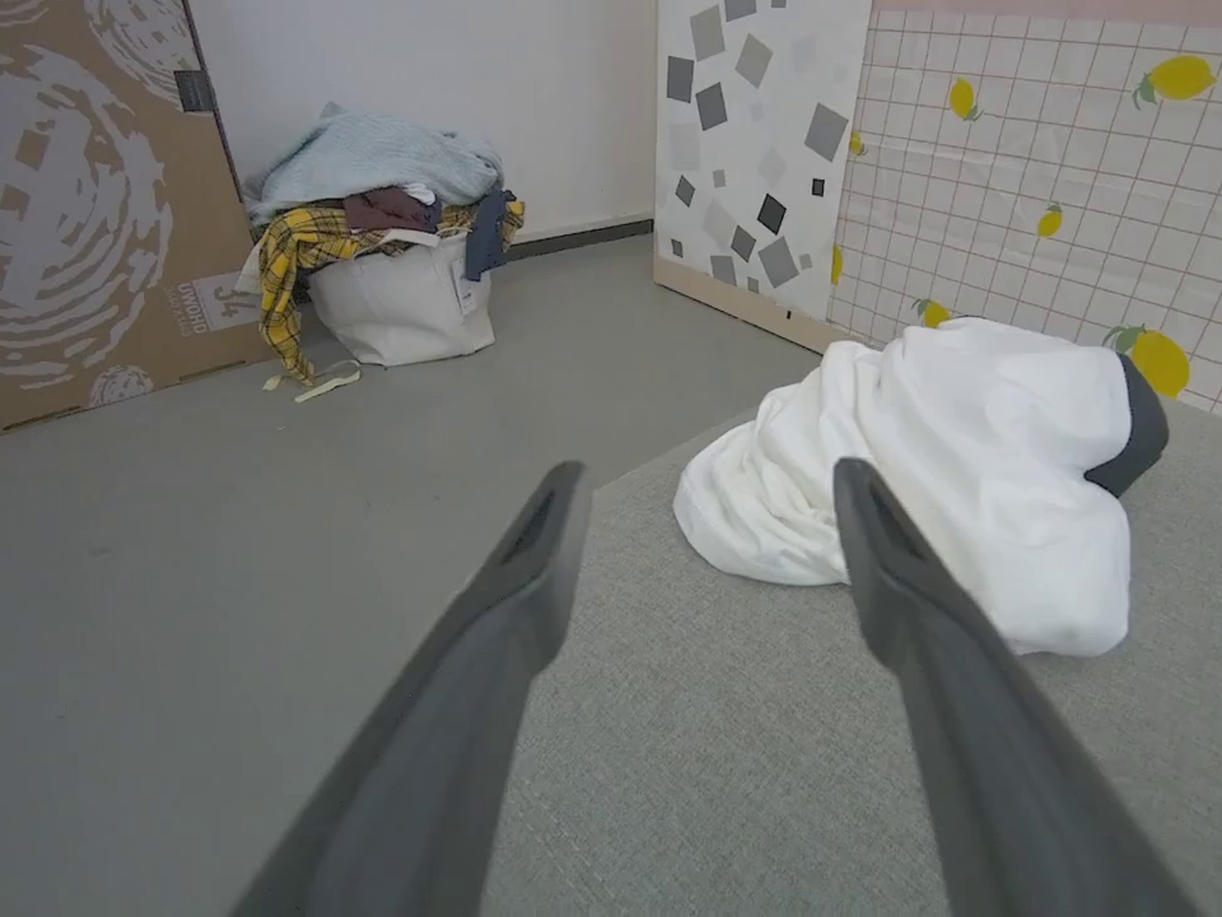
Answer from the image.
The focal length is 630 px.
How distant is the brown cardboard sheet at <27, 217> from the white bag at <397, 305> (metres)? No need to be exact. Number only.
0.56
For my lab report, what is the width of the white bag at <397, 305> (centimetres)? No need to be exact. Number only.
22
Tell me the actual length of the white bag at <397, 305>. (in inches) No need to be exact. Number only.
13
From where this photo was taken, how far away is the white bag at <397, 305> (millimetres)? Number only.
1206
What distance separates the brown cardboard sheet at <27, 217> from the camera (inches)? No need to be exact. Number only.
37
